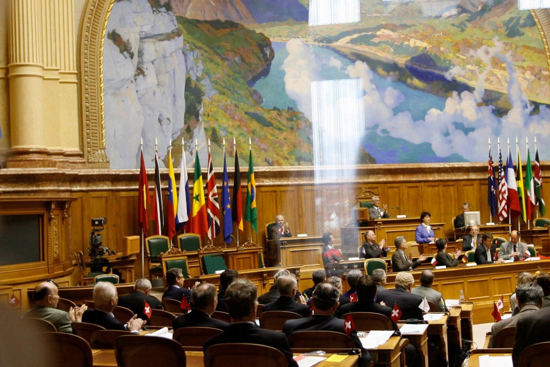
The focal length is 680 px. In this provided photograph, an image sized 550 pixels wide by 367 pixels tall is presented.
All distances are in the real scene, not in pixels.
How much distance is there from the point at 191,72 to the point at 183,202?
2471 millimetres

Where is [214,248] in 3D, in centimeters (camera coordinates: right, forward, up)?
(-91, 1048, -99)

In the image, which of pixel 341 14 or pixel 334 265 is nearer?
pixel 334 265

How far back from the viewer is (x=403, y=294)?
18.4 ft

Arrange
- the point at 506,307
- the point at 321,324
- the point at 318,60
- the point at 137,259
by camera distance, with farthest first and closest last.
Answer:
the point at 318,60
the point at 137,259
the point at 506,307
the point at 321,324

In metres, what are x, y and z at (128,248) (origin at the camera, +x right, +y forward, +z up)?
(-2.15, 10.32, -0.96)

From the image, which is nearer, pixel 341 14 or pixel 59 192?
pixel 59 192

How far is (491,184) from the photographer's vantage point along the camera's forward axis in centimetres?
1145

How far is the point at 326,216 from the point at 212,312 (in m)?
7.93

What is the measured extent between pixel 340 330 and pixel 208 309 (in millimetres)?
831

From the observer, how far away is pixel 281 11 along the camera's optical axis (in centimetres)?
1277

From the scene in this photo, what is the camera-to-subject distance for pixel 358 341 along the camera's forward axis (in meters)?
3.99

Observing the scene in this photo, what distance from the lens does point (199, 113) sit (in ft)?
38.8

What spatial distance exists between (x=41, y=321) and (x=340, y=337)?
319cm

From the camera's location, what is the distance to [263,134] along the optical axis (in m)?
12.4

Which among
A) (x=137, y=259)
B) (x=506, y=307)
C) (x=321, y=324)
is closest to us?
(x=321, y=324)

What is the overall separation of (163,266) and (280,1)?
5.73m

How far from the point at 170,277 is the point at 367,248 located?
4238mm

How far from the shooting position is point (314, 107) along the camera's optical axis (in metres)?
13.0

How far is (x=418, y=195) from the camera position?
43.4ft

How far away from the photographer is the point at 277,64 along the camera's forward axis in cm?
1268

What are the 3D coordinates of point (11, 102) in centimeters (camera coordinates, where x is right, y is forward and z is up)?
(-317, 859, 98)

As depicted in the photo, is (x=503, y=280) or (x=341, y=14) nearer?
(x=503, y=280)
